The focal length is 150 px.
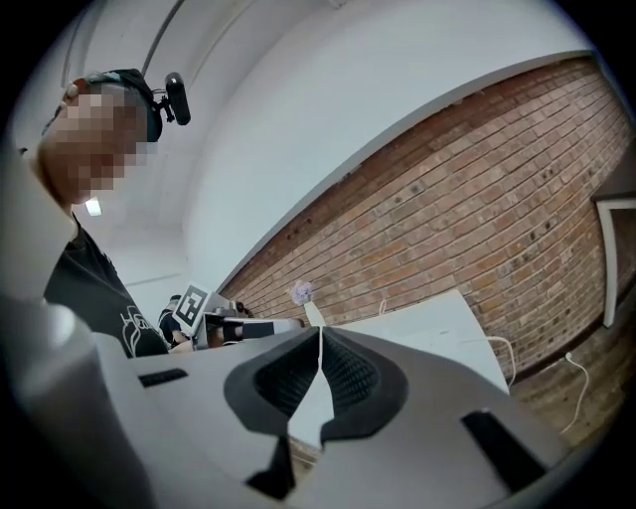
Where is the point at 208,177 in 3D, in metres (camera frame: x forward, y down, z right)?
(1.370, -0.884, -1.263)

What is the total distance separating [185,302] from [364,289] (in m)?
0.71

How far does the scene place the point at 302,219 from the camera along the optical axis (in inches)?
35.07

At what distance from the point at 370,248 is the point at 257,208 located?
72.1cm

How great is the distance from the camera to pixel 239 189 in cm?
100.0

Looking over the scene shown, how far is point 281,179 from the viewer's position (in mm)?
755

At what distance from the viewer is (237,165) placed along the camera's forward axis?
3.284 ft

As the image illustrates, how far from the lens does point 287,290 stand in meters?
1.06

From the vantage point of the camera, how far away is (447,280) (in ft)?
1.68

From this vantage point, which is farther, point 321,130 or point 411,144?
point 321,130

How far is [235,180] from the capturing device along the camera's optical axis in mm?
1029

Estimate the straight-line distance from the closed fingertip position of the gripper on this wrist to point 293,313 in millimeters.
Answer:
1044

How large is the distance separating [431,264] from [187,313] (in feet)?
2.51

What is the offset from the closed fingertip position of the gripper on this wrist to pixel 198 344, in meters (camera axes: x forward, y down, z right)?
(0.038, 0.063, -0.148)

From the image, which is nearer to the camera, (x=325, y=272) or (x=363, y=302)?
(x=363, y=302)

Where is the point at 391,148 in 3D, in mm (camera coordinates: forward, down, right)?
(560, -485, 330)

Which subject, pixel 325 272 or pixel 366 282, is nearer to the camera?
pixel 366 282

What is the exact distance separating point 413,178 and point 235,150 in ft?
4.33

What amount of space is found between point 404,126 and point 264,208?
829 mm

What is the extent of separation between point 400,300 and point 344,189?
612 millimetres

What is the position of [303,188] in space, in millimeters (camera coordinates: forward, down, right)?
(687, -321, -73)

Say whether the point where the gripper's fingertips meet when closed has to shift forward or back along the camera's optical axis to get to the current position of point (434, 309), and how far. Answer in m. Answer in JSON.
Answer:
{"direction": "forward", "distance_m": 0.360}

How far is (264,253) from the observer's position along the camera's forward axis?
44.94 inches

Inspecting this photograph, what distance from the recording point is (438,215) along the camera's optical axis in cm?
50.5

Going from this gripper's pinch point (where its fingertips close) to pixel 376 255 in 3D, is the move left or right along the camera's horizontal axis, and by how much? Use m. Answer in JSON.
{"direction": "right", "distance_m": 0.278}

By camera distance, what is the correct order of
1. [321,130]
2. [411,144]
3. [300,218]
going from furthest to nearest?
1. [300,218]
2. [321,130]
3. [411,144]

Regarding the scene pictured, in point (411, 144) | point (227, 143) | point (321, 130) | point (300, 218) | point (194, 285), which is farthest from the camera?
point (227, 143)
